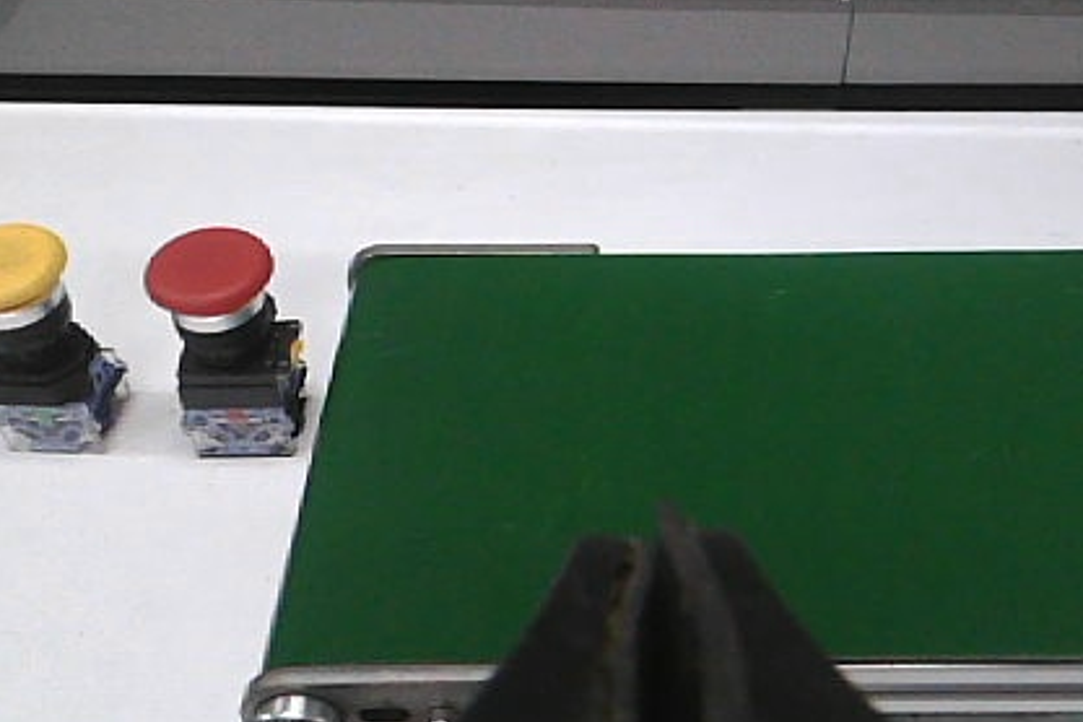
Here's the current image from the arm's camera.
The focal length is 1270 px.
How wide is the red mushroom-head button seen at (209, 271) from the gripper's point of view (m)? Tell me briefly.
Answer: Maybe 0.04m.
